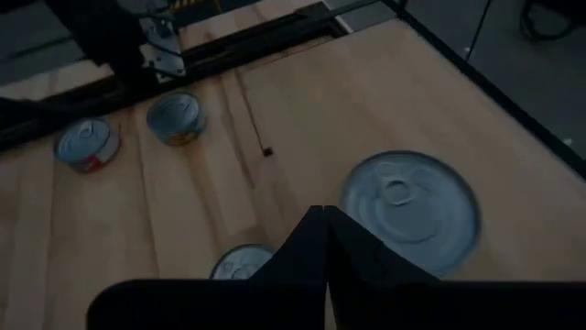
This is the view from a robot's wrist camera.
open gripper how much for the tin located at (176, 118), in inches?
Roughly 3.1 in.
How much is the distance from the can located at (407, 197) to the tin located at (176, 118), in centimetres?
37.7 cm or so.
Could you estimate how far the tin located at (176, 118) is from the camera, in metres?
Depth: 0.454 m.
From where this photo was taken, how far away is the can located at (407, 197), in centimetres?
Somewhere near 19.1 cm.
